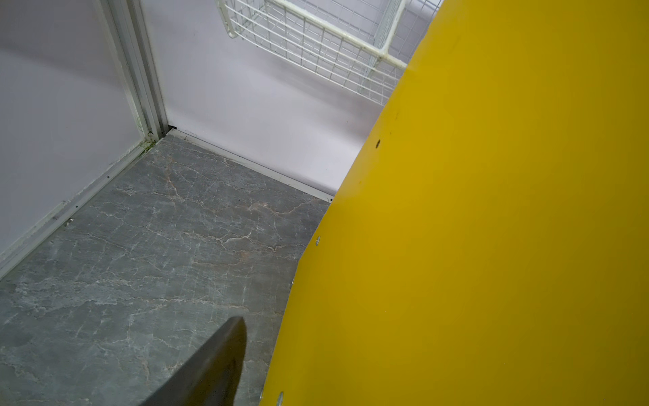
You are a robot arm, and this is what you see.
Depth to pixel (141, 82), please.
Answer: around 366mm
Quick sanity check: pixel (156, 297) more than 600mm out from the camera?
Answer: no
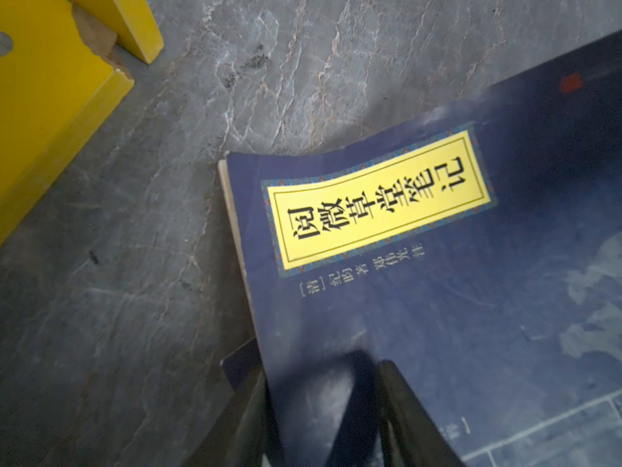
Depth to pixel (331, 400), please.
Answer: around 88mm
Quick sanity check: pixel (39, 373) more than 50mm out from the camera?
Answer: yes
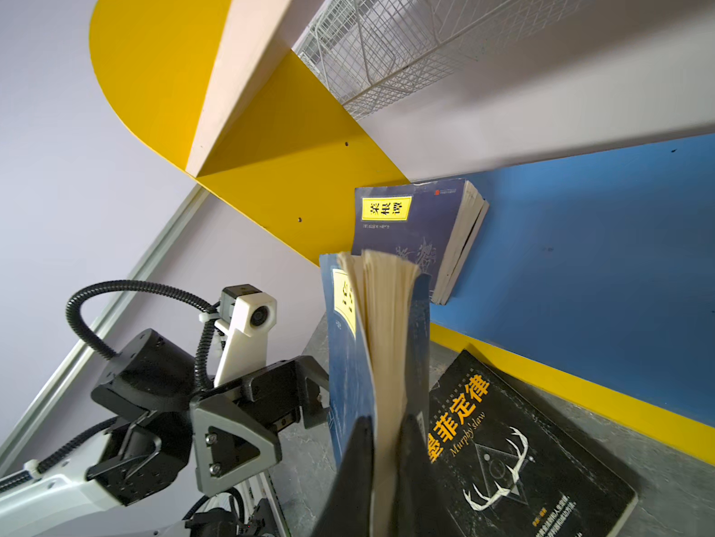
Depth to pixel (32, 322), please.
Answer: around 597mm
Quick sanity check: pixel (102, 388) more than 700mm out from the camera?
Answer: no
